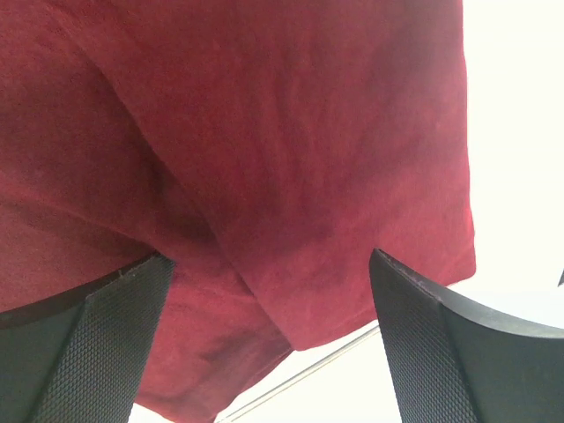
Is the spot at pixel x=18, y=70 more than 46mm from where the picture was taken? (yes/no) Yes
What's the camera's distance to the spot at pixel x=233, y=407 (millimetres)? The estimated depth of the spot at pixel x=233, y=407 from the camera is 249mm.
What's the camera depth reading for the spot at pixel x=110, y=337 (millimetres)? Looking through the camera, the spot at pixel x=110, y=337 is about 96mm away.
